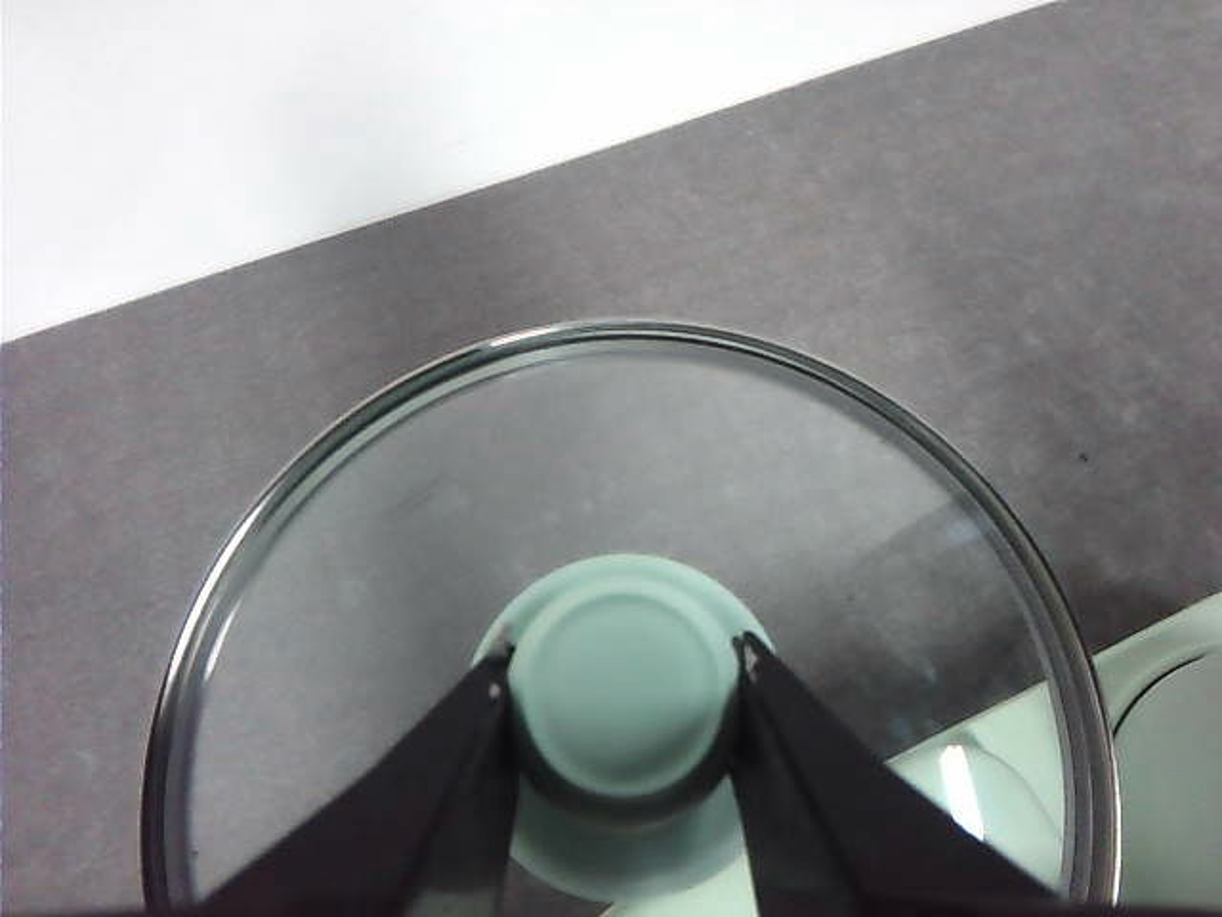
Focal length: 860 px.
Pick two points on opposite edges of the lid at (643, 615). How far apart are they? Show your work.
Actual size ≈ 15.8 cm
Edges: (184, 631), (1062, 602)
Size in pixels = sqrt((1062 - 184)^2 + (631 - 602)^2) = 878 px
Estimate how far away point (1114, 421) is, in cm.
45.8
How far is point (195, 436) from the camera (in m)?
0.44
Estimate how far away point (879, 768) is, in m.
0.09
